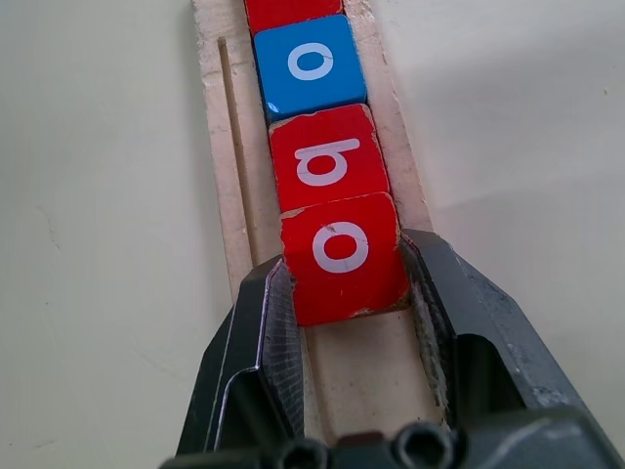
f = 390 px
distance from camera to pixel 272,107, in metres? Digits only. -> 0.116
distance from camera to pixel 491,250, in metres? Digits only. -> 0.115
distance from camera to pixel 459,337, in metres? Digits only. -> 0.061
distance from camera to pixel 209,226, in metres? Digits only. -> 0.118
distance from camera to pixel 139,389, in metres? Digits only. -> 0.110
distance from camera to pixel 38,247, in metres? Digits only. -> 0.119
